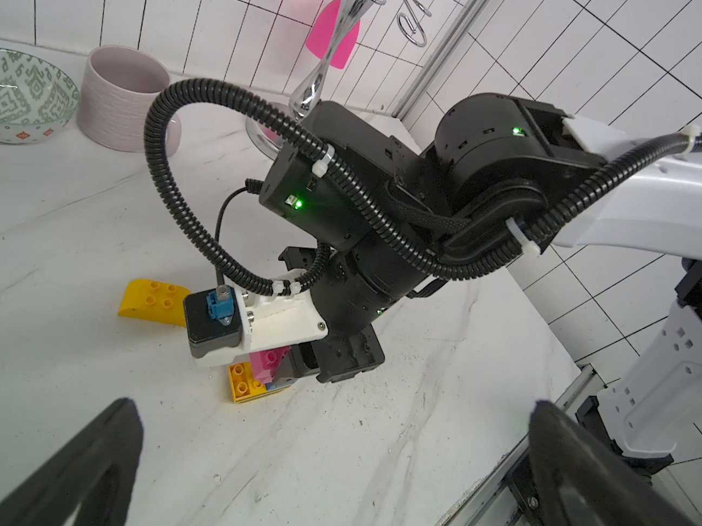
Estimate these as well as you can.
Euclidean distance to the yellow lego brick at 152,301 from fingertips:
311mm
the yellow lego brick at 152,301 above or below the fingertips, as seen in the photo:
above
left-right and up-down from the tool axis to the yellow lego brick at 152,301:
left by 177mm; down by 141mm
